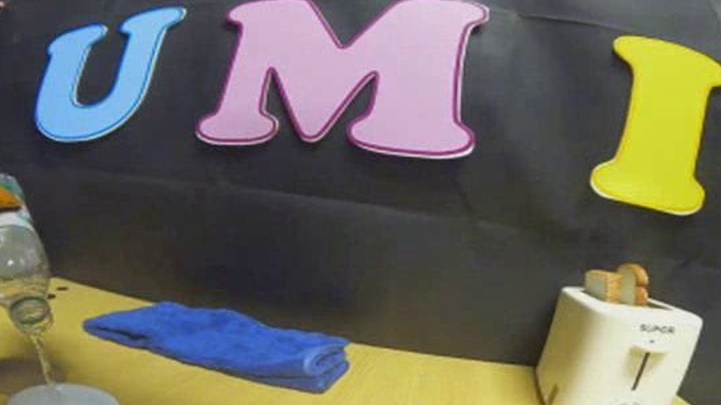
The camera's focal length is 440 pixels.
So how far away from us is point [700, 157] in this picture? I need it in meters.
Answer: Approx. 0.459 meters.
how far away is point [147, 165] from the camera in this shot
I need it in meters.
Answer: Approx. 0.642 meters.
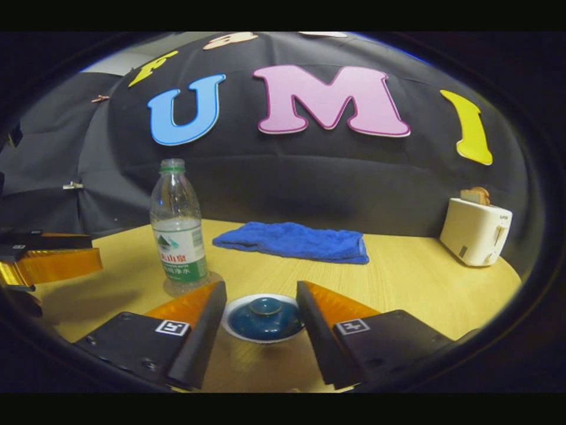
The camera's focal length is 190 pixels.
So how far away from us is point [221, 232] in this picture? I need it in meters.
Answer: Approx. 0.530 meters.
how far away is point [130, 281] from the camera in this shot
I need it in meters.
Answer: Approx. 0.241 meters.
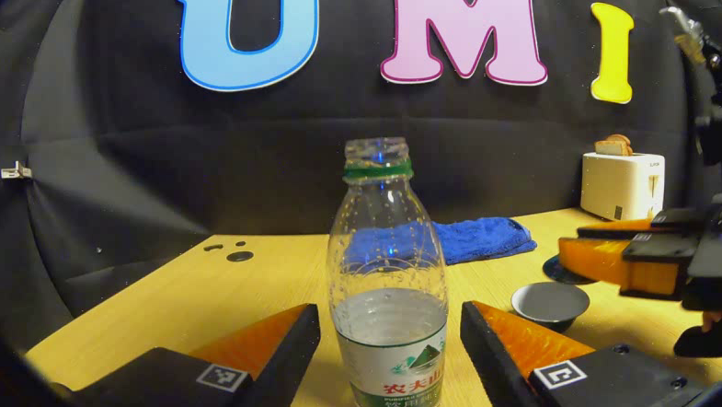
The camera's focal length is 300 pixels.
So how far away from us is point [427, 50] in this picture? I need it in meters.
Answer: Approx. 0.456 meters.
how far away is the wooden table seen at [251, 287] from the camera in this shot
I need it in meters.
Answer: Approx. 0.418 meters.
